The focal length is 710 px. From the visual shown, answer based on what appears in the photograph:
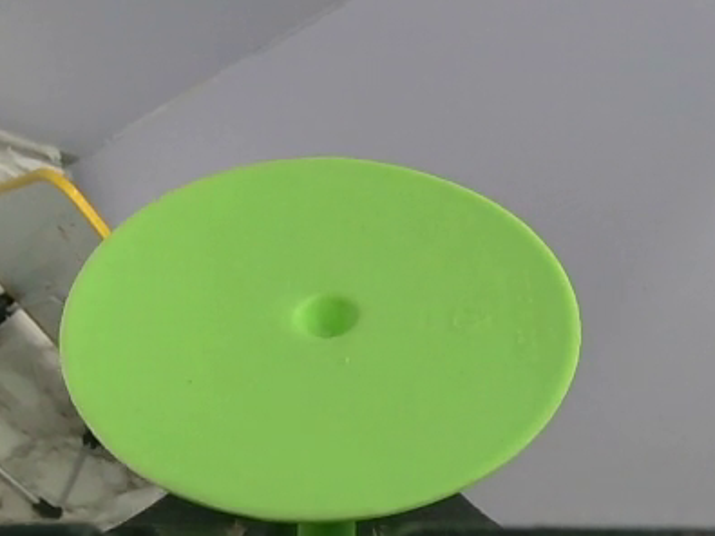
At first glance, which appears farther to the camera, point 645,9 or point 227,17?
point 227,17

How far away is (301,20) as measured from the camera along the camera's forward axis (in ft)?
2.71

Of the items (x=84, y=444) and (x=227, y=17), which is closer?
(x=84, y=444)

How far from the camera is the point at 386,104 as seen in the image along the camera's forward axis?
0.79m

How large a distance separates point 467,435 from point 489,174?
2.190ft

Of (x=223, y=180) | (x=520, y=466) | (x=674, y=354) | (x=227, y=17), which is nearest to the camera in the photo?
(x=223, y=180)

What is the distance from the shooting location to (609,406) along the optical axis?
66.9 centimetres

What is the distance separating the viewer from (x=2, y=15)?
0.65 m

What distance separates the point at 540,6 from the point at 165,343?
0.72m

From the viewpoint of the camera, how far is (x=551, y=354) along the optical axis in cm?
9.9

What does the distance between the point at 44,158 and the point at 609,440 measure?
27.61 inches

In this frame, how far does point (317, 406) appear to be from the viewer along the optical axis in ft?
0.30

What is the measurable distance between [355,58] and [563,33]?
0.736ft

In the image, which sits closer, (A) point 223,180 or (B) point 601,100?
(A) point 223,180

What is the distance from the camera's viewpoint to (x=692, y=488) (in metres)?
0.64

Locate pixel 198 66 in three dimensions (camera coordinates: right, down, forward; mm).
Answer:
(-184, -232, 835)

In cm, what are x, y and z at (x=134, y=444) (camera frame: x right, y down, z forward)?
(-2.8, 2.2, 8.9)

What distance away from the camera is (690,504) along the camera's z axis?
635 millimetres

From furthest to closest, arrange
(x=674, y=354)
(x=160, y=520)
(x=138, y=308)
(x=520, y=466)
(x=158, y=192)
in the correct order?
(x=158, y=192) > (x=520, y=466) > (x=674, y=354) > (x=138, y=308) > (x=160, y=520)

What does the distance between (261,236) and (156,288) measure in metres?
0.02

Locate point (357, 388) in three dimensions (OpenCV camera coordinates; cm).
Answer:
(0.0, 1.6, 9.5)

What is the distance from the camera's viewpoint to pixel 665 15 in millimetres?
685

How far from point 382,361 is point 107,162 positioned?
0.89m
